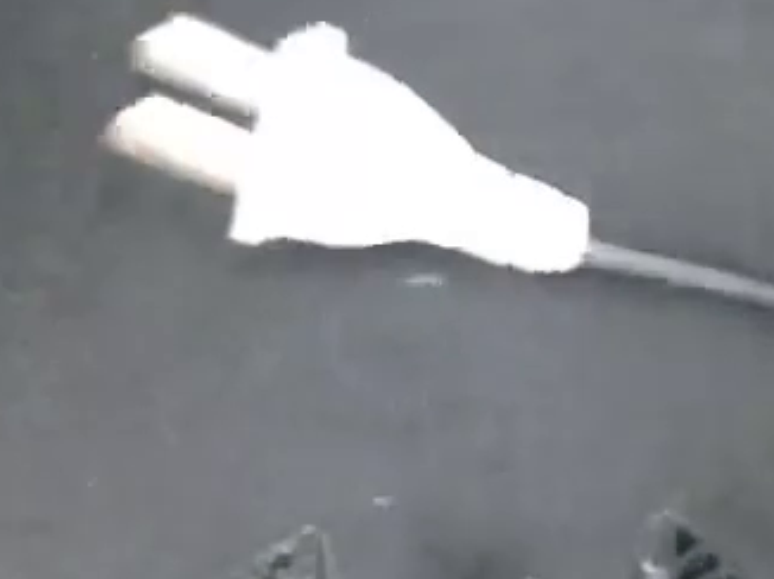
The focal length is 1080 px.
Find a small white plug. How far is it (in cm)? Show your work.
Position in the image: (347, 160)
Edges: (341, 245), (359, 61)
Size in pixels = √((359 - 341)² + (245 - 61)²) = 185 px
Real size ≈ 2.2 cm
Depth = focal length · real size / size in pixels = 1080 · 2.2 / 185 = 12.8 cm
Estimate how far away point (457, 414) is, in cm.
14.8
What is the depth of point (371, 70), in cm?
13.0
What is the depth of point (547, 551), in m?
0.158
